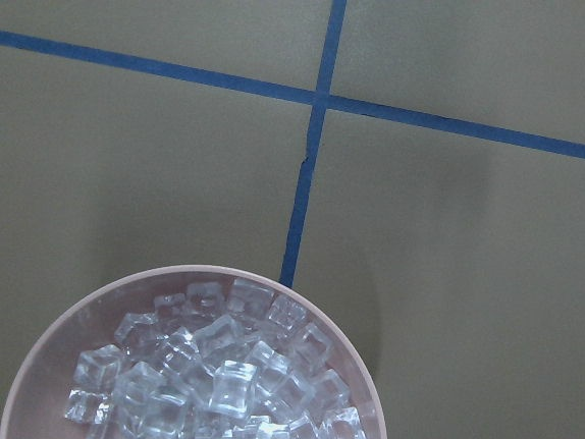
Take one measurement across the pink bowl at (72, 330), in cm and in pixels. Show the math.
Real span ≈ 18.4 cm
Edge pixels: (16, 377), (370, 377)
Span in the image = 370 − 16 = 354 px
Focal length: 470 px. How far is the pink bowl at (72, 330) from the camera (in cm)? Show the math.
Depth = focal length × real span ÷ span in the image = 470 × 18.4 ÷ 354 = 24.4 cm
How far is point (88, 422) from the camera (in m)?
0.29
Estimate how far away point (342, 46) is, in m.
0.34
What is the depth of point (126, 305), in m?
0.28
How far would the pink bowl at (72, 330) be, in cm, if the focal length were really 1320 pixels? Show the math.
Depth = focal length × real span ÷ span in the image = 1320 × 18.4 ÷ 354 = 68.6 cm
